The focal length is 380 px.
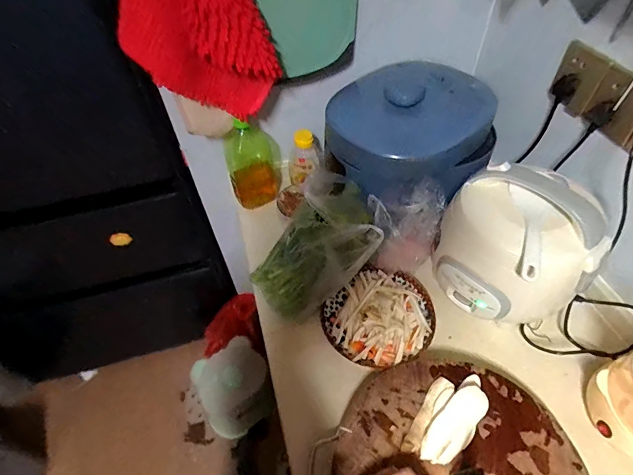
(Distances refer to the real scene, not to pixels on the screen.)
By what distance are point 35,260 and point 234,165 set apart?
735 mm

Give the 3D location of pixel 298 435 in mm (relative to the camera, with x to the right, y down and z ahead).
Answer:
(-28, 299, 571)

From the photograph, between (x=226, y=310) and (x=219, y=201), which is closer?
(x=219, y=201)

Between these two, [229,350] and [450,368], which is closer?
[450,368]

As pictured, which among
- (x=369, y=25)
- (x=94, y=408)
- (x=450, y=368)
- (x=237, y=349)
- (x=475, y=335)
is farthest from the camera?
(x=94, y=408)

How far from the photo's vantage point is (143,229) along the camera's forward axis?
41.78 inches

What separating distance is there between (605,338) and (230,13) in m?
0.802

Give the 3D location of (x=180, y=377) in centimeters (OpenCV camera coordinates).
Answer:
(-52.9, 54.2, 146.0)

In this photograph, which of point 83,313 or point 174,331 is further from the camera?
point 174,331

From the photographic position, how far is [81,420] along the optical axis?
1.439 m

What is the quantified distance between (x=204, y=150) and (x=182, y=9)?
1.040 feet

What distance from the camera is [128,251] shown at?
3.570 ft

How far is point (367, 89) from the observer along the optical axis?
0.688m

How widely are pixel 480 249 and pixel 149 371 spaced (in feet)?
4.602

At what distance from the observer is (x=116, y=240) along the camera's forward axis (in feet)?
3.457

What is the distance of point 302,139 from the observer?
0.794 meters

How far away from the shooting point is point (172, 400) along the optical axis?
4.713 feet

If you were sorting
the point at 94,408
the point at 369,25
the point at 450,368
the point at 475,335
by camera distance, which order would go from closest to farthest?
the point at 450,368 < the point at 475,335 < the point at 369,25 < the point at 94,408

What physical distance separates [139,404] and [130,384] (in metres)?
0.090

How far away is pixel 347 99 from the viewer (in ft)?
2.295

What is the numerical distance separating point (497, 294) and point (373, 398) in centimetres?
24.6

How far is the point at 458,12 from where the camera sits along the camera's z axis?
0.744 metres

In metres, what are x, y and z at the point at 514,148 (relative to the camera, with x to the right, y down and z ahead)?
(0.417, -0.188, 0.796)
